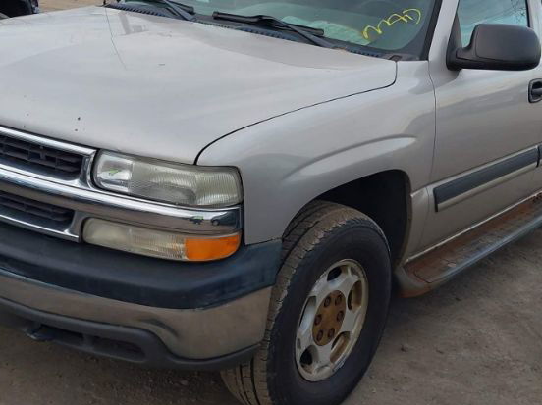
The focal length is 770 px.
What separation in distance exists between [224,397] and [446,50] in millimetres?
1666

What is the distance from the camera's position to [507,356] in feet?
11.9

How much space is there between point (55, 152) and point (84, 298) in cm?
45

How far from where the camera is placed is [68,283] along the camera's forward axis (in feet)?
7.54

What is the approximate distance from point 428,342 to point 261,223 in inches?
64.2

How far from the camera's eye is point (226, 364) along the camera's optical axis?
245 cm

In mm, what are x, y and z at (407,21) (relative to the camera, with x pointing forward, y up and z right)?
(3196, 771, 582)

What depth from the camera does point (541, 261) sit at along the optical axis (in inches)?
190

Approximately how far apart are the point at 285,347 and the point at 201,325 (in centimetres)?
41

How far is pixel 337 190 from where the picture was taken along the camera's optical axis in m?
2.91

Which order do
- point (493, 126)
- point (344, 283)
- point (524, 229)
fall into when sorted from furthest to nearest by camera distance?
point (524, 229)
point (493, 126)
point (344, 283)

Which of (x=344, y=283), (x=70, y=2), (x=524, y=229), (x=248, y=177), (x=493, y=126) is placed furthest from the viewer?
(x=70, y=2)

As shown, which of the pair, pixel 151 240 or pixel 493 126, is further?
pixel 493 126

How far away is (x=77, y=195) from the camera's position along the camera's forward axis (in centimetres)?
231

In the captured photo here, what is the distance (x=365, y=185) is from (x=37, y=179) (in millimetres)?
1275

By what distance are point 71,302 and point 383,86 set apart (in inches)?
53.5

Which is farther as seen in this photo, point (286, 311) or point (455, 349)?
point (455, 349)

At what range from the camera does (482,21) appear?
3480 millimetres

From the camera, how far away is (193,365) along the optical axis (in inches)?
94.5

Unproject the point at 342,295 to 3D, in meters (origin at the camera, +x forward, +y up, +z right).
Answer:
(2.92, -0.35, 0.27)

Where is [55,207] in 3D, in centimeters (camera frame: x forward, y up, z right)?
(238, -1, -66)

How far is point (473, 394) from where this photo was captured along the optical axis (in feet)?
10.8

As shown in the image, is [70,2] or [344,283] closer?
[344,283]
